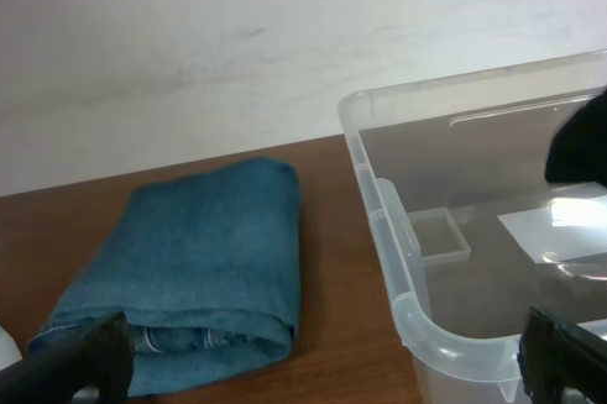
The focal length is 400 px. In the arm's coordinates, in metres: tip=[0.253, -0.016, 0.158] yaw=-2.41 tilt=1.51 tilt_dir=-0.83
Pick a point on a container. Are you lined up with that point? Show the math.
Container: at (497, 242)
Going straight down, the gripper lands: below the image
Error right in the image ≈ 0.125 m
Error up in the image ≈ 0.221 m
Image right, in the arm's axes = (cos(yaw), sin(yaw)) = (cos(-2.41), sin(-2.41)) = (-0.744, -0.668)
Image up, in the arm's axes = (-sin(yaw), cos(yaw)) = (0.668, -0.744)
Move = error right · image right + error up · image up = 0.125 · (-0.744, -0.668) + 0.221 · (0.668, -0.744) = (0.055, -0.248) m
Goal = tip + move = (0.253, -0.016) + (0.055, -0.248) = (0.308, -0.264) m
Length of the move = √(0.055² + (-0.248)²) = 0.254 m
Lined up (within 0.02 m)? 0.254 ≥ 0.02, so no
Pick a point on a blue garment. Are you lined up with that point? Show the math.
Blue garment: at (193, 268)
Going straight down, the gripper lands: below the image
Error right in the image ≈ -0.127 m
Error up in the image ≈ 0.177 m
Image right, in the arm's axes = (cos(yaw), sin(yaw)) = (cos(-2.41), sin(-2.41)) = (-0.744, -0.668)
Image up, in the arm's axes = (-sin(yaw), cos(yaw)) = (0.668, -0.744)
Move = error right · image right + error up · image up = -0.127 · (-0.744, -0.668) + 0.177 · (0.668, -0.744) = (0.213, -0.047) m
Goal = tip + move = (0.253, -0.016) + (0.213, -0.047) = (0.466, -0.063) m
Length of the move = √(0.213² + (-0.047)²) = 0.218 m
Lined up (within 0.02 m)? 0.218 ≥ 0.02, so no
